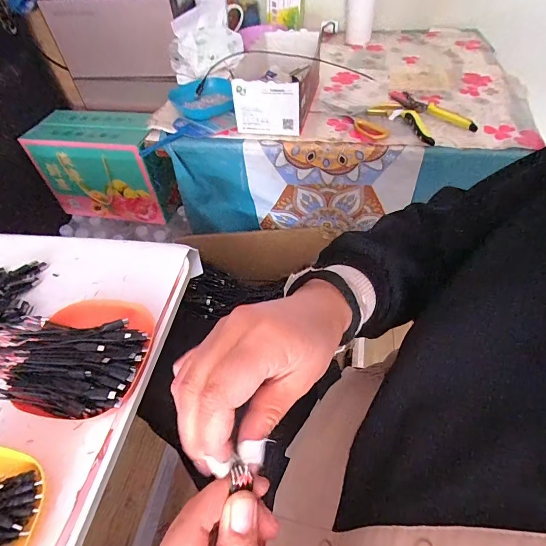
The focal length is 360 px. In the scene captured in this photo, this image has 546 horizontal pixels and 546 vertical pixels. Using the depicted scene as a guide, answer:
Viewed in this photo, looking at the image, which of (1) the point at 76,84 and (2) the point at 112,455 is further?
(1) the point at 76,84

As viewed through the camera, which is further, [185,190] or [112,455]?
[185,190]

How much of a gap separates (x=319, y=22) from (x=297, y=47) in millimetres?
380

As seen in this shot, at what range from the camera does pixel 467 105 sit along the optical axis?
697 millimetres

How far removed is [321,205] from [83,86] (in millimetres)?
684

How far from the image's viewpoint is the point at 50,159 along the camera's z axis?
2.869ft

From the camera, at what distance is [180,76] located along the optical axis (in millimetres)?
813

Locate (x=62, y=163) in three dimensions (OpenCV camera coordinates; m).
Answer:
(-0.519, -0.269, 0.882)

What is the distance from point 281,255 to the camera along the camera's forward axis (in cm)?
85.4

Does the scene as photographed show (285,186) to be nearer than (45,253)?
No

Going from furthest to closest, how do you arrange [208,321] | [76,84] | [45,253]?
[76,84] > [208,321] > [45,253]

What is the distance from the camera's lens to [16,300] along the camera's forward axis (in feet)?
1.502

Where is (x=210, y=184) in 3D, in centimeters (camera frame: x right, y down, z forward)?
(-13.1, -18.6, 75.6)

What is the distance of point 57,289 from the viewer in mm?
486

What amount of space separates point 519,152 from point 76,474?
75.1cm

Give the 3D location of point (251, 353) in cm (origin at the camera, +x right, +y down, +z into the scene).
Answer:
(-1.1, 4.2, 18.9)

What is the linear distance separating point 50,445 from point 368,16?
3.671ft

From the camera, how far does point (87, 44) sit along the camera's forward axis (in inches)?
30.60

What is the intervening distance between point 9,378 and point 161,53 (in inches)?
27.90

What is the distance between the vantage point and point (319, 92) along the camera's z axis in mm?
770

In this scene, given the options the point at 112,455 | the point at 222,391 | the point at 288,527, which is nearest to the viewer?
the point at 222,391

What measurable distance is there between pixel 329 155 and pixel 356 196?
11.0cm

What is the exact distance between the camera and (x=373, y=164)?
0.650 m
